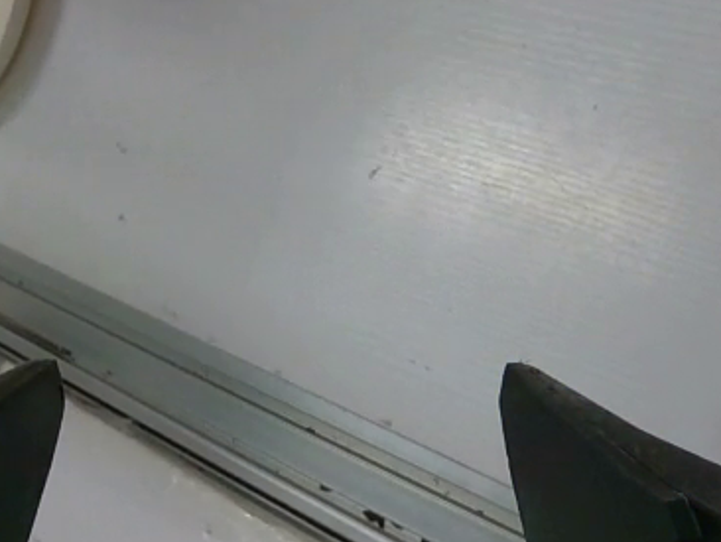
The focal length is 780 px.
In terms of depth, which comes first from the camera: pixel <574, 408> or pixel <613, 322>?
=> pixel <574, 408>
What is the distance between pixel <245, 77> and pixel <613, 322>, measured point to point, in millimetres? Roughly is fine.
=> 216
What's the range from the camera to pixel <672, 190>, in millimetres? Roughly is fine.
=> 298
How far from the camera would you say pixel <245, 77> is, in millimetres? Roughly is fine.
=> 394
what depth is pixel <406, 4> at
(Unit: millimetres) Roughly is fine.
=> 353
